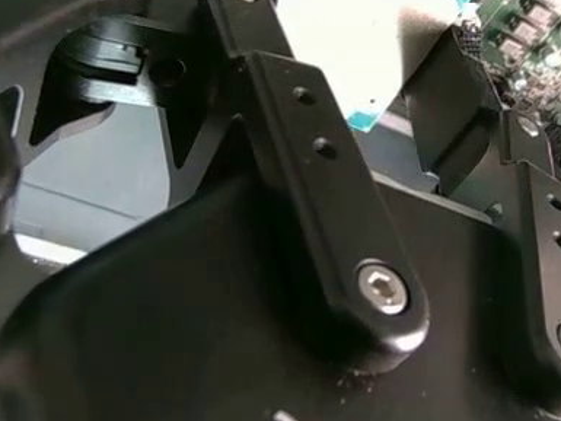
What's the z-distance of the spot at 347,35 from the camera? Use inches. Answer in JSON. Answer: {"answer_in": 5.8}
What's the z-distance of the spot at 432,213 from the camera? Use inches. Answer in JSON. Answer: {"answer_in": 3.8}
What's the z-distance of the spot at 244,391 from the camera? Use inches. Answer in JSON. Answer: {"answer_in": 2.5}
What's the z-distance of the spot at 5,155 from the camera? Use inches. Answer in JSON. Answer: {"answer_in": 2.7}
What's the z-distance of the spot at 308,322 from the camera? Use inches. Answer in JSON. Answer: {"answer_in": 2.8}
What's the z-distance of the spot at 311,32 from the camera? Use inches. Answer in JSON. Answer: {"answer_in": 5.7}
How far is the spot at 308,322 away from the spot at 347,35? Use inches. Answer in JSON. Answer: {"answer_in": 3.8}
what depth is the spot at 318,130 at
Use inches. Answer in JSON. Answer: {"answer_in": 3.4}
